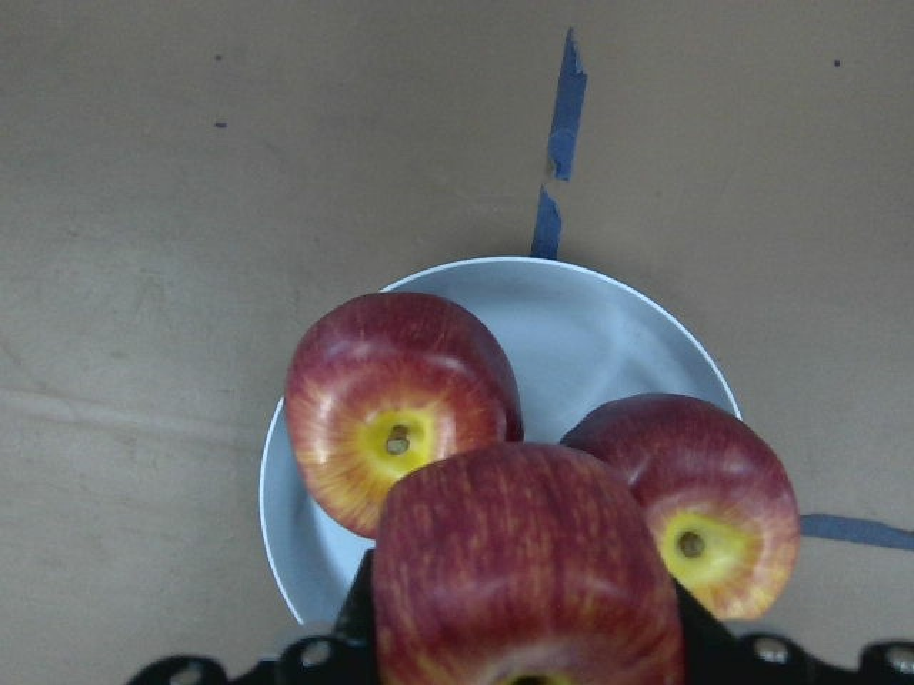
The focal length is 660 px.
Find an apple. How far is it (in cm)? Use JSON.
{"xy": [519, 574], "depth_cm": 10.9}
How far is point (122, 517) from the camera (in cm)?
27.2
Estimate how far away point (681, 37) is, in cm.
23.7
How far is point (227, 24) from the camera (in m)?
0.24
